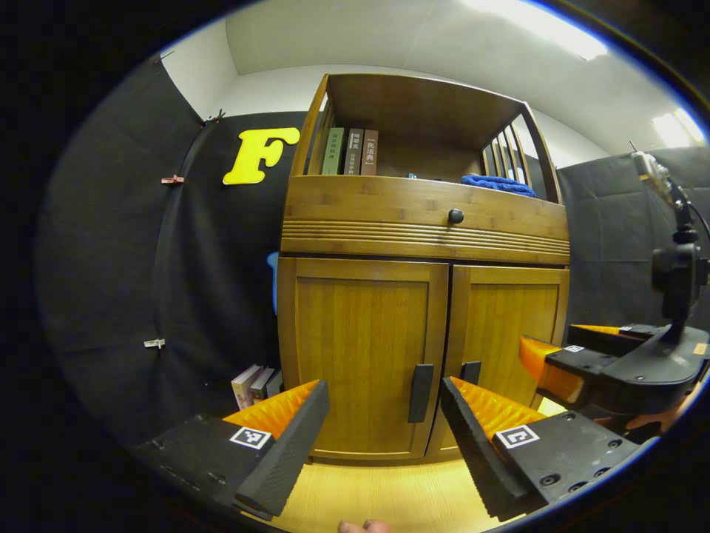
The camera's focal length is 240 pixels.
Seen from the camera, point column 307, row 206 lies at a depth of 38.9 centimetres.
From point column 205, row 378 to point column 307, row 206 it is 95.5 centimetres.
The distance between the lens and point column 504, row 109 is 47.3 centimetres.
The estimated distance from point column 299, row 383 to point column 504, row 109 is 99.2 centimetres.
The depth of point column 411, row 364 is 38.1 centimetres.
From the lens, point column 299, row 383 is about 38.2 centimetres away.
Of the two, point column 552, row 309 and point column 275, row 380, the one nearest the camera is point column 552, row 309.
